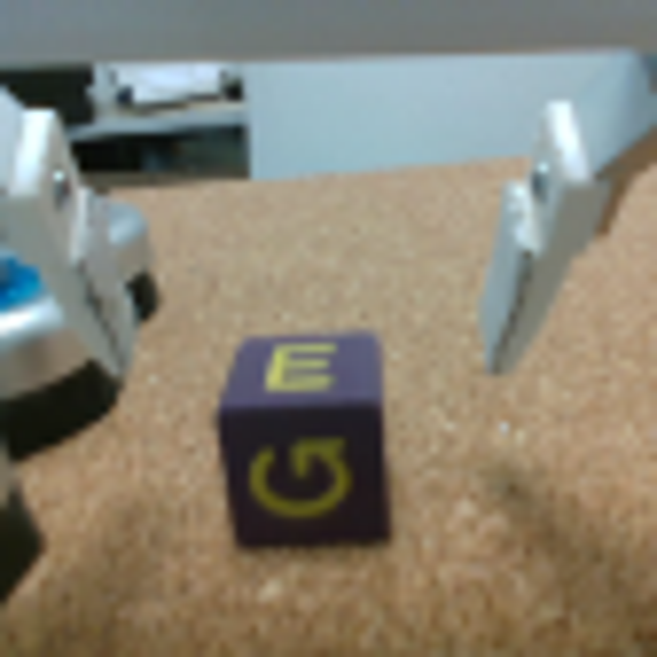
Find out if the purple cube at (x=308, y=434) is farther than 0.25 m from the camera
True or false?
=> False.
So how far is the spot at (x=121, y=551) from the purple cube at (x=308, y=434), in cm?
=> 5.4
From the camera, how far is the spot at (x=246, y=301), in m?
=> 0.324
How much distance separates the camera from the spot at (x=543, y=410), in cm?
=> 22.7
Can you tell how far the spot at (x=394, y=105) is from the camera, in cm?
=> 96.7
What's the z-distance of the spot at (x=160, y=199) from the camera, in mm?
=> 489
